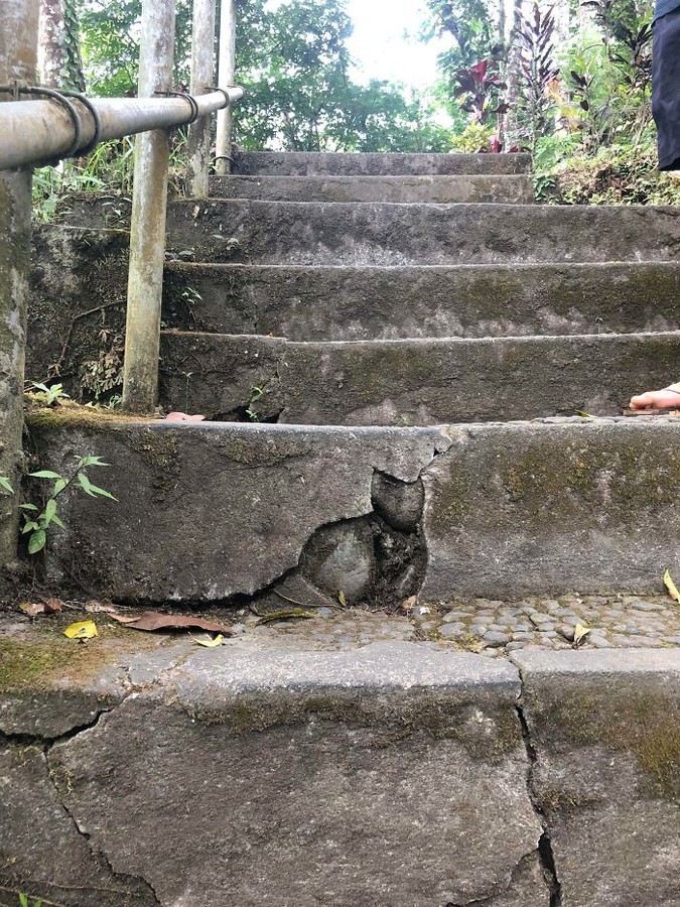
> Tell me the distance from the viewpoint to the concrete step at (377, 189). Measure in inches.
195.3
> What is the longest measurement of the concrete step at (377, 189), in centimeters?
180.0
